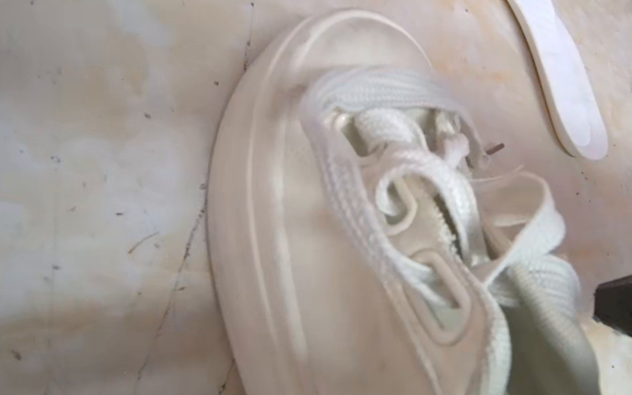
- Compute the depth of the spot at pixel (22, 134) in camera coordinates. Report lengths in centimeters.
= 16.2
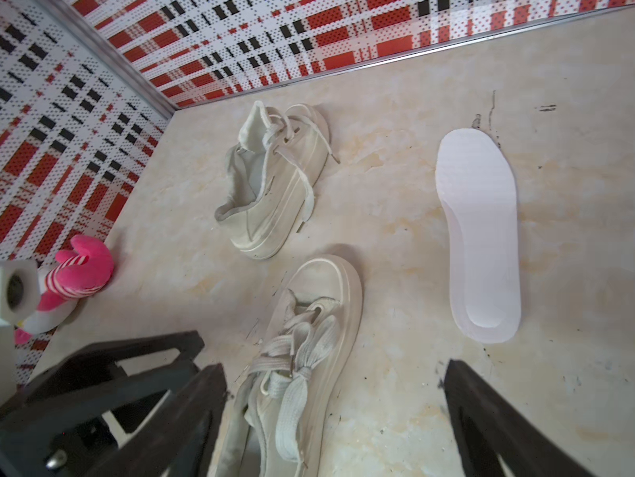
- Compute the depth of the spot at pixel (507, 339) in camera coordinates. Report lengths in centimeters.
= 23.0
